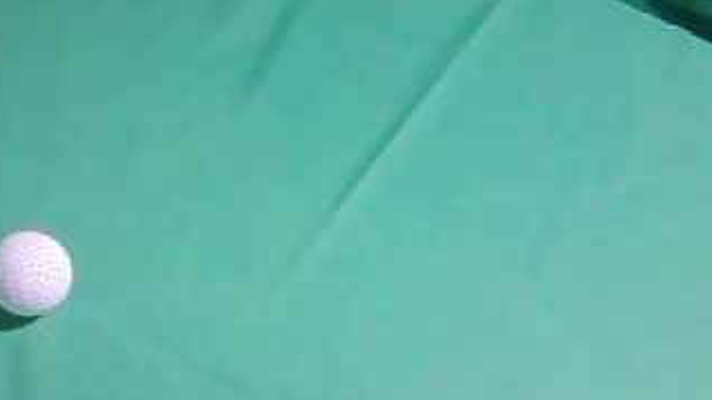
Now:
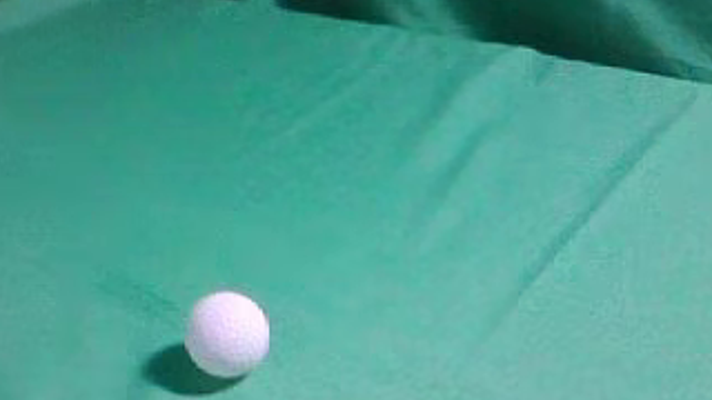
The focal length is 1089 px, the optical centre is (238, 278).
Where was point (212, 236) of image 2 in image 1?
[12, 112]
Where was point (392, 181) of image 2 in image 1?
[206, 55]
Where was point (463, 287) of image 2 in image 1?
[268, 211]
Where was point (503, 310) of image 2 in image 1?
[303, 244]
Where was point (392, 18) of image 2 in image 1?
out of view
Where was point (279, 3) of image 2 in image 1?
out of view
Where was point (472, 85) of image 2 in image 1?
out of view
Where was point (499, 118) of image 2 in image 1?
out of view
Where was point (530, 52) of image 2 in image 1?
out of view
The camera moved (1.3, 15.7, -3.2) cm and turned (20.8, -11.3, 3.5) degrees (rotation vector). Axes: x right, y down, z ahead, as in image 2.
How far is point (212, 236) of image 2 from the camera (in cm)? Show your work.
Same point in image 1: (12, 112)
Lens distortion: small
Corrected for the turn = (12, 112) rotated by (-20.8, 11.3, -3.5) degrees = (233, 520)
Disparity in y = 520 - 236 = 284 px
Pixels from centre = 520 - 278 = 242 px
Depth = (focal length * move down - pixels from centre * move ahead) / disparity = (1089 * 15.7 - 242 * (-3.2)) / 284 = (17097.3 - (-774.4)) / 284 = 17871.7 / 284 = 62.9 cm
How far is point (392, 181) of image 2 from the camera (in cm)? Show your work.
Same point in image 1: (206, 55)
Lens distortion: small
Corrected for the turn = (206, 55) rotated by (-20.8, 11.3, -3.5) degrees = (423, 451)
Disparity in y = 451 - 181 = 270 px
Pixels from centre = 451 - 278 = 173 px
Depth = (focal length * move down - pixels from centre * move ahead) / disparity = (1089 * 15.7 - 173 * (-3.2)) / 270 = (17097.3 - (-553.6)) / 270 = 17650.9 / 270 = 65.4 cm
